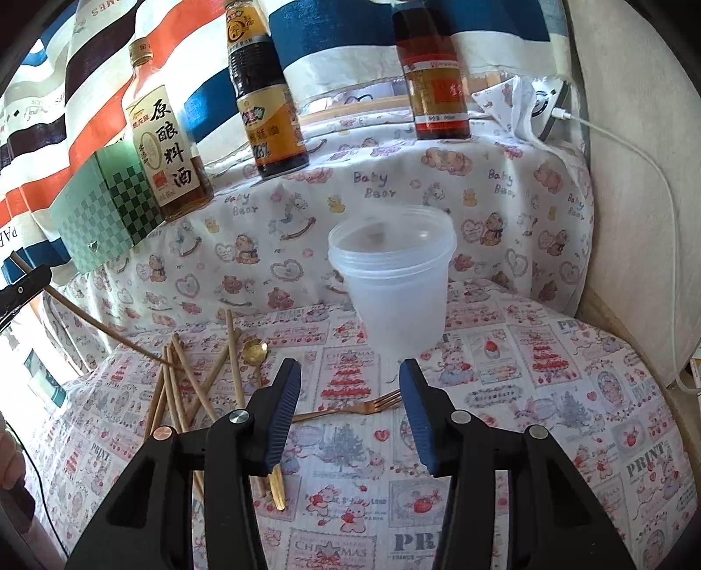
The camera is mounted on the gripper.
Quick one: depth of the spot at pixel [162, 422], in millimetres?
203 millimetres, roughly.
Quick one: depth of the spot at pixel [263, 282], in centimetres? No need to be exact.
Depth: 30 centimetres.
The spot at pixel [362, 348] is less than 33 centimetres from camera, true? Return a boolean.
true
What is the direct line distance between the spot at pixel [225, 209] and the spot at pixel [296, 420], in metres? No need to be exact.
Roughly 0.21 metres in a straight line.
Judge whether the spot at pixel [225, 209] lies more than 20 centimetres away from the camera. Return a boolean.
true
